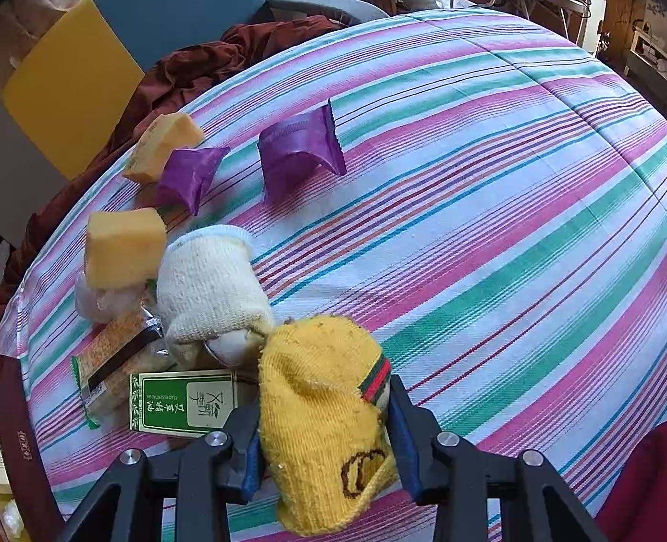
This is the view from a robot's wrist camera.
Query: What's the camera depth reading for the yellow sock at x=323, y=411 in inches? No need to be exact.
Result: 3 inches.
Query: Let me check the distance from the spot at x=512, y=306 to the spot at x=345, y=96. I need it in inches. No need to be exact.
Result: 8 inches.
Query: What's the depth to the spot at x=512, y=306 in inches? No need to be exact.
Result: 5 inches.
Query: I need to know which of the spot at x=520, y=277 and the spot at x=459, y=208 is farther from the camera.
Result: The spot at x=459, y=208.
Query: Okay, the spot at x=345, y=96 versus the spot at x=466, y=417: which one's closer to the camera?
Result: The spot at x=466, y=417.
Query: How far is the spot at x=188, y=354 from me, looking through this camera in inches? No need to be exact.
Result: 5 inches.
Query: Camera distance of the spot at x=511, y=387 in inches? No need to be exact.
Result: 4 inches.
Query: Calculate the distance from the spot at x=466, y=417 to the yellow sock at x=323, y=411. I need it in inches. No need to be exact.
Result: 3 inches.
